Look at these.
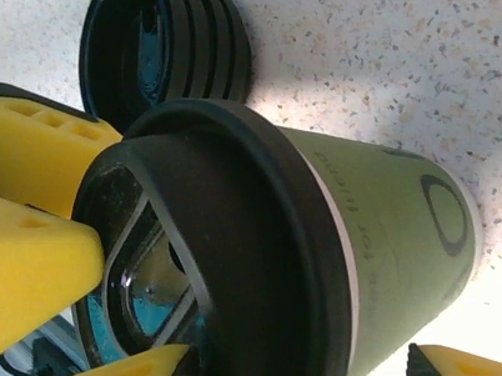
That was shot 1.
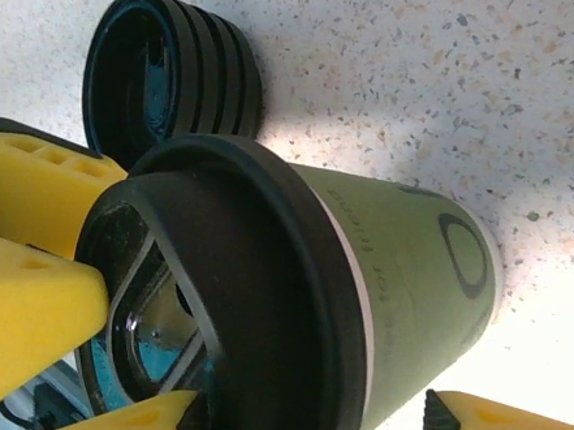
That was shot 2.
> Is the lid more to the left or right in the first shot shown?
left
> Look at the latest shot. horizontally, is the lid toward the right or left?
left
